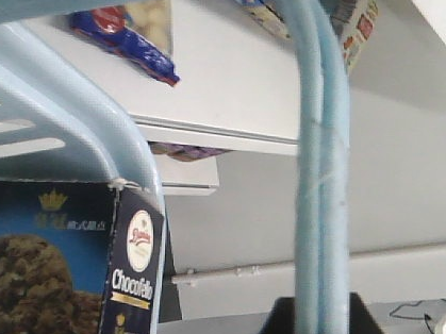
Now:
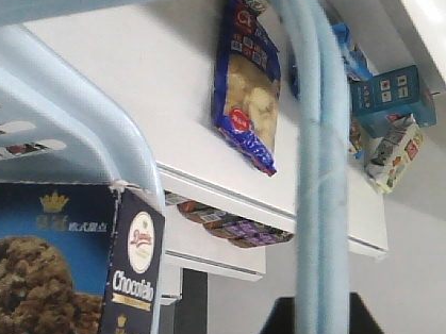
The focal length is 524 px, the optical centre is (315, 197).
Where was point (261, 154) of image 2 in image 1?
[153, 59]
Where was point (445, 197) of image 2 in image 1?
[409, 78]
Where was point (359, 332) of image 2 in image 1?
on the gripper
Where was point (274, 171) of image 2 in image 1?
[176, 79]
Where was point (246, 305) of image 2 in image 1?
[206, 218]
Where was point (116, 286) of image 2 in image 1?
moved
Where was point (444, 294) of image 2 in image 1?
[414, 186]
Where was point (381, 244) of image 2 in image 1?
hidden
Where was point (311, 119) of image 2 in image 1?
moved
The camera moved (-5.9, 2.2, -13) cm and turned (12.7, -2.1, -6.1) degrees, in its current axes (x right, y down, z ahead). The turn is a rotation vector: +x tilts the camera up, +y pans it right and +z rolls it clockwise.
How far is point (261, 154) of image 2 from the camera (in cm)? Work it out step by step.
Match in image 1: (153, 59)
Lens distortion: small
Without the rotation = (153, 59) rotated by (-12.7, 2.1, 6.1) degrees = (188, 164)
Parallax in x = 188 − 261 = -73 px
Pixels from centre = 188 − 315 = -127 px
Depth = (focal length × move right − pixels from centre × move ahead) / parallax = (524 × (-5.9) − (-127) × (-13)) / (-73) = (-3091.6 − 1651) / (-73) = -4742.6 / (-73) = 65.0 cm
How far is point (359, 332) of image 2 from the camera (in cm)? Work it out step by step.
Match in image 1: it moves with the camera, so can't triangulate
Estimated depth ≈ 9.6 cm
